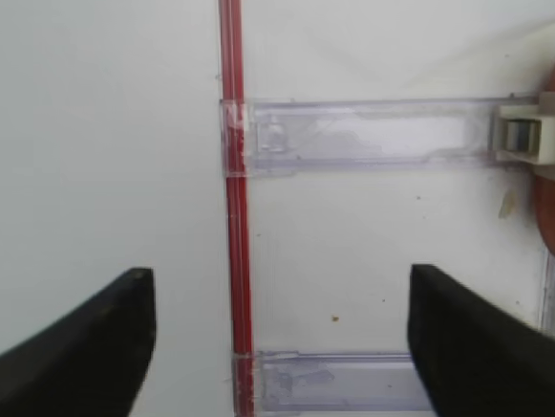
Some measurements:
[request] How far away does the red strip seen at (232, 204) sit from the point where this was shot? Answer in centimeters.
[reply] ~24.6 centimeters.
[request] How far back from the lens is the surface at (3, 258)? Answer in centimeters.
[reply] ~25.9 centimeters.
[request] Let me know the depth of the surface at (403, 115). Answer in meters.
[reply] ~0.231 meters.
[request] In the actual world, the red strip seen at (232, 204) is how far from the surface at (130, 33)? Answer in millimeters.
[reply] ~98 millimeters.
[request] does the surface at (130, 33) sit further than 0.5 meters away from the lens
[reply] Nope.
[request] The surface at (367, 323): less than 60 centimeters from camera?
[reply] Yep.
